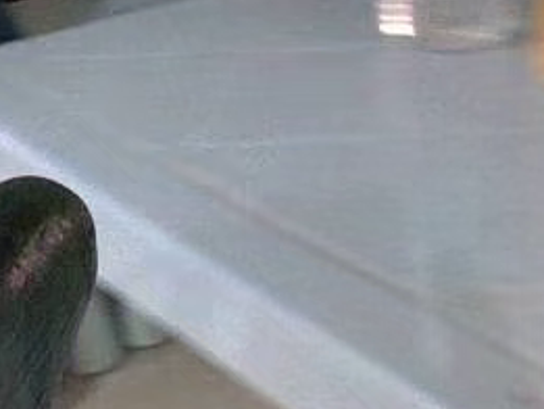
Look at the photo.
What distance is there between pixel (276, 297) and pixel (307, 119), in centimetres?
12.8 centimetres
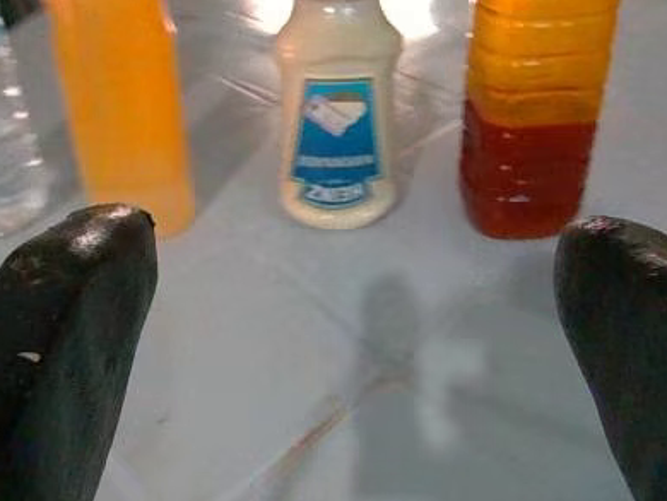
What distance is there between pixel (361, 356) and pixel (233, 428), in centimetres?
5.9 centimetres
